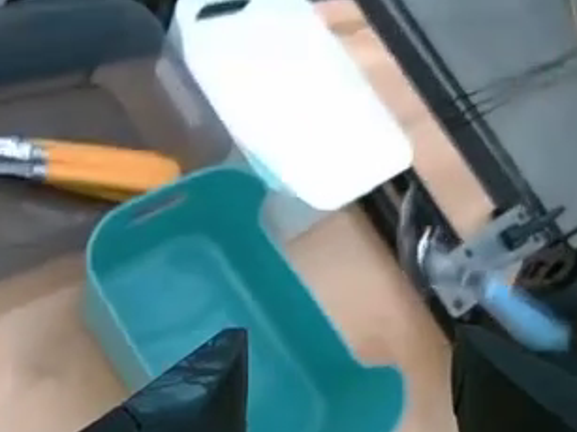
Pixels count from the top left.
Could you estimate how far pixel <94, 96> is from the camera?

Approximately 474 mm.

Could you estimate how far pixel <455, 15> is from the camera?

Approximately 2593 mm.

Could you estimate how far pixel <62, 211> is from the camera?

Approximately 418 mm.

